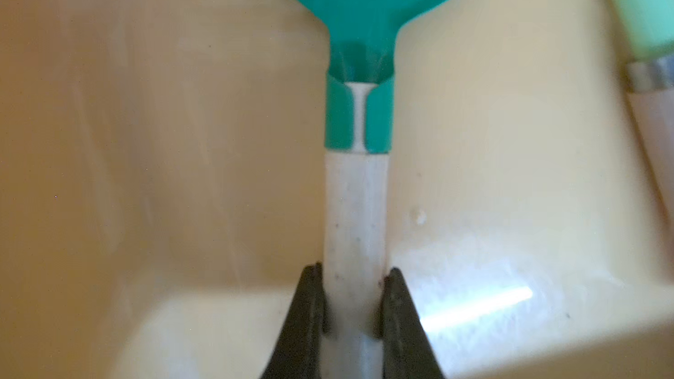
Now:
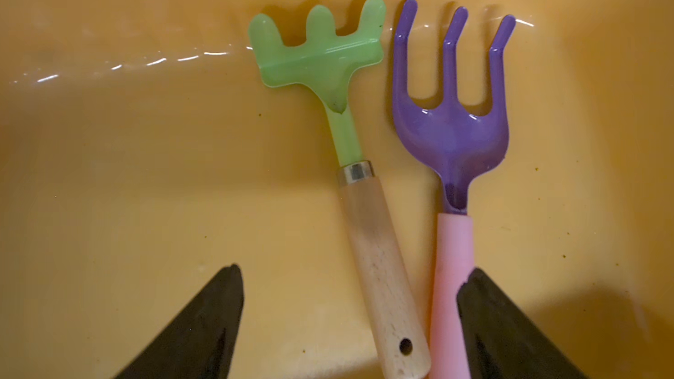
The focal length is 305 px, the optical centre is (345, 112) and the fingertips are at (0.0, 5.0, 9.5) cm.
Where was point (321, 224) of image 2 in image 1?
[593, 144]
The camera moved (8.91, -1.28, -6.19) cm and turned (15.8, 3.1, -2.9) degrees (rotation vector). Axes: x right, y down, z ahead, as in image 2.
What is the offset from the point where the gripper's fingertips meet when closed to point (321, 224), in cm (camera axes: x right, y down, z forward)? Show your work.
In image 1: (593, 144)
Lens distortion: small
With the camera's turn undone = (593, 144) rotated by (-15.8, -3.1, 2.9) degrees = (580, 243)
Disparity in x = 580 - 321 = 259 px
Pixels from centre = 580 - 345 = 235 px
Depth = (focal length * move right - pixels from centre * move ahead) / disparity = (305 * 8.91 - 235 * (-6.19)) / 259 = (2717.55 - (-1454.65)) / 259 = 4172.2 / 259 = 16.1 cm
Right of the camera: about -1.3 cm
Down from the camera: about 5.5 cm
Offset = (right, down, depth) - fingertips = (-1.3, 5.5, 16.1) - (0.0, 5.0, 9.5) = (-1.3, 0.5, 6.6) cm
Between the fingers? no
